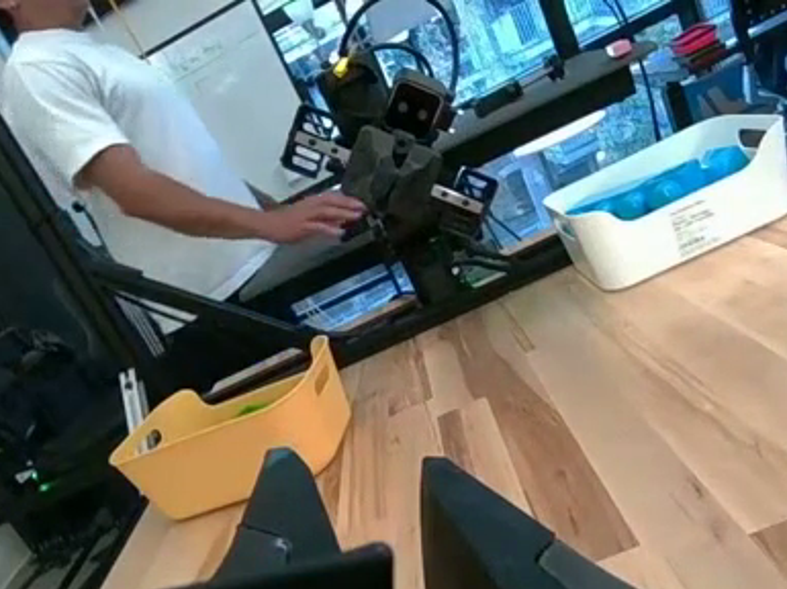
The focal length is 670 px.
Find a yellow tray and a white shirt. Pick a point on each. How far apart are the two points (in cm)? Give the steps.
Yellow tray: pixel (197, 473), depth ≈ 56.3 cm
White shirt: pixel (93, 101), depth ≈ 105.5 cm
Difference across the image ≈ 59.4 cm
Depth difference = 105.5 - 56.3 = 49.2 cm
Distance = sqrt(difference across the image^2 + depth difference^2) = sqrt(59.4^2 + 49.2^2) = 77.1 cm
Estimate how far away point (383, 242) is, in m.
0.746
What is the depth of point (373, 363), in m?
0.754
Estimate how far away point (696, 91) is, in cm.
230.5
